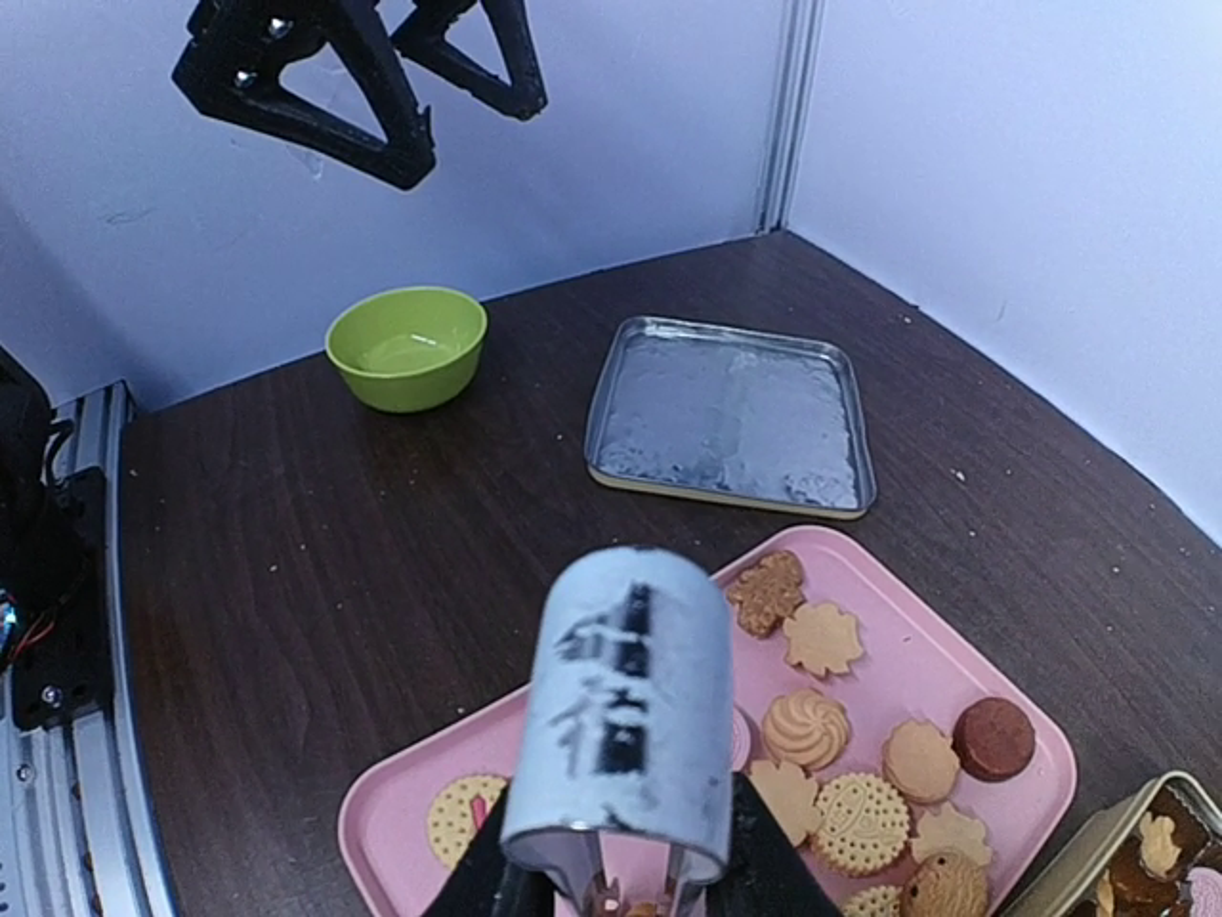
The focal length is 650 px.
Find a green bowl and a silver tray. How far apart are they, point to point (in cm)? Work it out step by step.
Green bowl: at (405, 348), depth ≈ 46.2 cm
Silver tray: at (707, 411), depth ≈ 44.6 cm
Gap in the image plane ≈ 22.6 cm
Depth gap = 46.2 - 44.6 = 1.6 cm
Straight-line distance = √(gap in the image plane² + depth gap²) = √(22.6² + 1.6²) = 22.7 cm
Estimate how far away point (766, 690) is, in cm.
29.4
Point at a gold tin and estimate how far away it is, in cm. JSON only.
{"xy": [1072, 877], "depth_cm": 18.0}
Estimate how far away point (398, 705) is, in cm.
28.0
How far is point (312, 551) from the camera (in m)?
0.342
